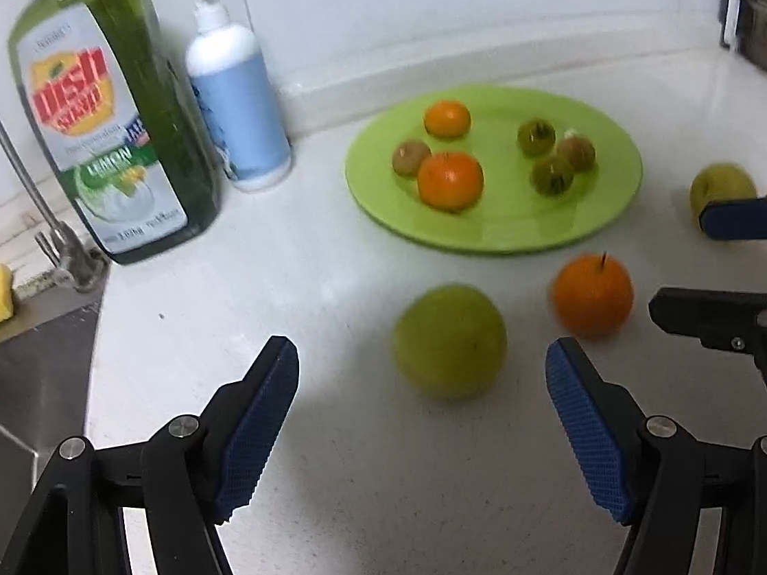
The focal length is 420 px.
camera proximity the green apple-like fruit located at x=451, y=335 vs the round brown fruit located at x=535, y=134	the green apple-like fruit
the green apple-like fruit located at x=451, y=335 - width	4.6 centimeters
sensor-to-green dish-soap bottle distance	21.8 centimeters
